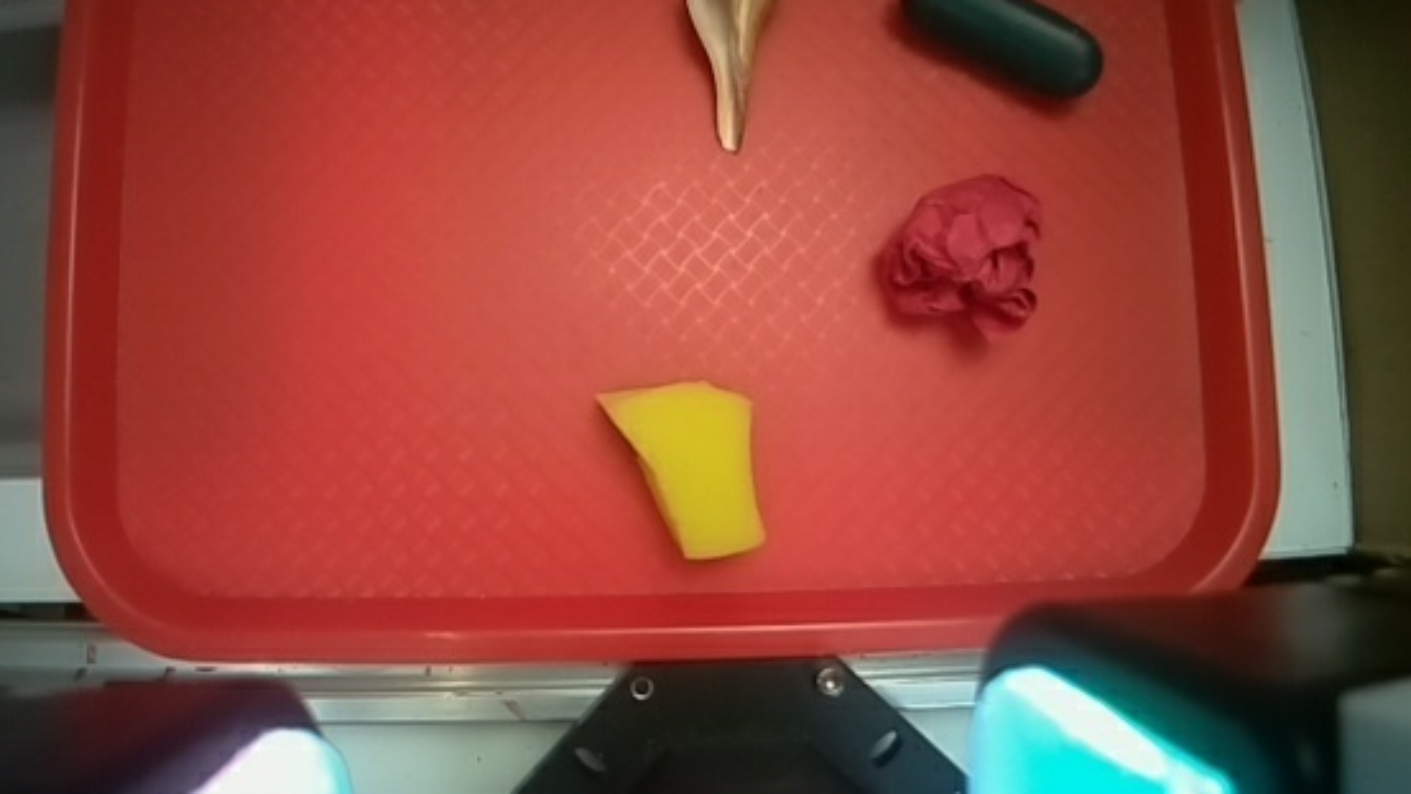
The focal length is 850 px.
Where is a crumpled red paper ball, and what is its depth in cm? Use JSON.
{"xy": [965, 256], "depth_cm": 24.0}
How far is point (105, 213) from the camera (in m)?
0.29
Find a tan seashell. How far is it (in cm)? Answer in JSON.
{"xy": [736, 1], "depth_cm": 27.5}
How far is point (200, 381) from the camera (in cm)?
29.1
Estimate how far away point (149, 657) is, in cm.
28.5
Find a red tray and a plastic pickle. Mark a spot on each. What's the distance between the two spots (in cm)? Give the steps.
Red tray: at (353, 409), depth ≈ 29.1 cm
Plastic pickle: at (1001, 29), depth ≈ 27.9 cm
Difference in the image plane ≈ 25.7 cm
Depth difference = 29.1 − 27.9 = 1.2 cm
Total distance = √(difference in the image plane² + depth difference²) = √(25.7² + 1.2²) = 25.7 cm
